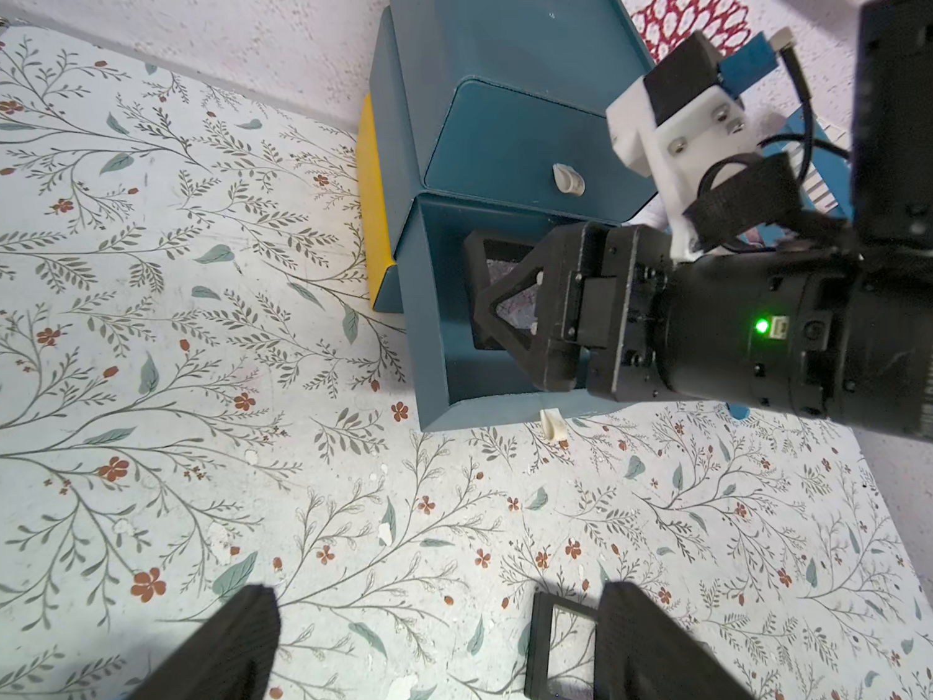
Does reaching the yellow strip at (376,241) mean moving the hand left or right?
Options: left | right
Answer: left
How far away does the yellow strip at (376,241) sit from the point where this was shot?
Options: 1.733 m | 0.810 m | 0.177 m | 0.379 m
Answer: 0.379 m
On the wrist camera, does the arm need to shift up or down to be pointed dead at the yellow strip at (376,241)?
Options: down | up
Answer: up
